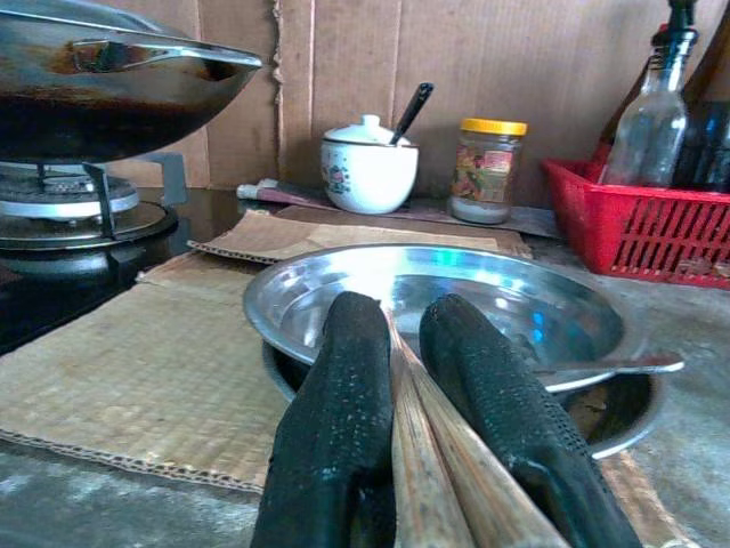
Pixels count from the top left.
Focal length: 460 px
Tell me: pixel (316,298) or pixel (380,86), which is nearer the camera?
A. pixel (316,298)
B. pixel (380,86)
Answer: A
Given pixel (556,193) and pixel (467,275), return the one closer to the camera.
A. pixel (467,275)
B. pixel (556,193)
Answer: A
Need depth of pixel (675,421) from the camera.
A. 0.208 m
B. 0.099 m
Answer: A
Which object has the greater depth, pixel (486,224) or pixel (492,434)?
A. pixel (492,434)
B. pixel (486,224)
Answer: B
